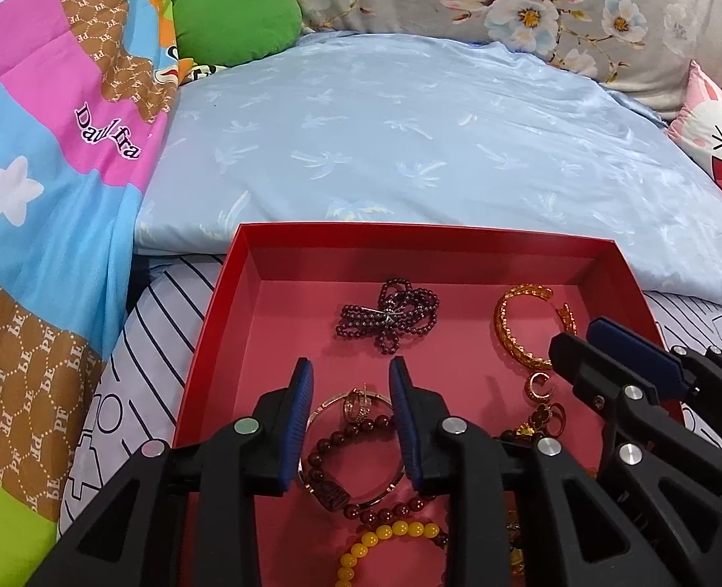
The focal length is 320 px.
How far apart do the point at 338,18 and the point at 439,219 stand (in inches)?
32.01

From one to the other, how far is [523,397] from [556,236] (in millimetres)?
98

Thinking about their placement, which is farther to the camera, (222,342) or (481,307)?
(481,307)

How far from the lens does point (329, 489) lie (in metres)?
0.127

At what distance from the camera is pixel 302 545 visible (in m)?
0.112

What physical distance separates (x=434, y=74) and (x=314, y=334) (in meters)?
0.497

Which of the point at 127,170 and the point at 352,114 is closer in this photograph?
the point at 127,170

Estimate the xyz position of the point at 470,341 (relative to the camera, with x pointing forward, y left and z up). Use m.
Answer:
(0.182, -0.066, -0.029)

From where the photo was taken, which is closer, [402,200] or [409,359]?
[409,359]

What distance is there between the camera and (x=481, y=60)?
55.3 cm

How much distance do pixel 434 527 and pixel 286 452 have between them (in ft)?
0.319

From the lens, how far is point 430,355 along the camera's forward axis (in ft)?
0.580

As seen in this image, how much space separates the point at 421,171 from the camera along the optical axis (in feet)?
0.761

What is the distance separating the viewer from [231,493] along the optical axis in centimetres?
5.2

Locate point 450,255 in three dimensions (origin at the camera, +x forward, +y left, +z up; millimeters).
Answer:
(181, -52, 22)

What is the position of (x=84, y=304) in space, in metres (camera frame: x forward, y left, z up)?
(0.164, 0.198, -0.010)

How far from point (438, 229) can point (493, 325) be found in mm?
71

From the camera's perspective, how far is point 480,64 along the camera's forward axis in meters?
0.534

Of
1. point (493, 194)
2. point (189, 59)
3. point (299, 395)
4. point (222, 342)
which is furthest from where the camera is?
point (189, 59)

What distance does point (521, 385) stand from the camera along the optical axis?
0.164 meters

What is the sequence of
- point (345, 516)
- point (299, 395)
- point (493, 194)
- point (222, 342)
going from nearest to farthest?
point (299, 395) → point (345, 516) → point (222, 342) → point (493, 194)

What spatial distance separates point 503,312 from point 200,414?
0.177 m

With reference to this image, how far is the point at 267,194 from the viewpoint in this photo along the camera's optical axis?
8.05 inches
